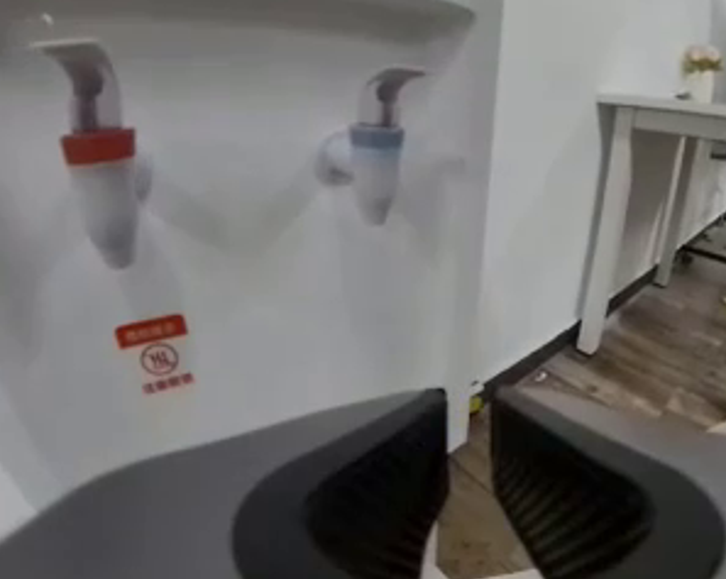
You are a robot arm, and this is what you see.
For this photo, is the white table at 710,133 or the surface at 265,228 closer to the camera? surface at 265,228
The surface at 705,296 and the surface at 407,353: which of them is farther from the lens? surface at 705,296
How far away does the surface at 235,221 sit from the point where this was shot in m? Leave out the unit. 0.187
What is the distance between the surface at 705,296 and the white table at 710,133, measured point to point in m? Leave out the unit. 1.046
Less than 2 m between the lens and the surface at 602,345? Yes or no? Yes.
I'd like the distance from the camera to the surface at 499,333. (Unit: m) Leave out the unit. 0.808
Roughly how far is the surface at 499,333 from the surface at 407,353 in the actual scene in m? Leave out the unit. 0.599
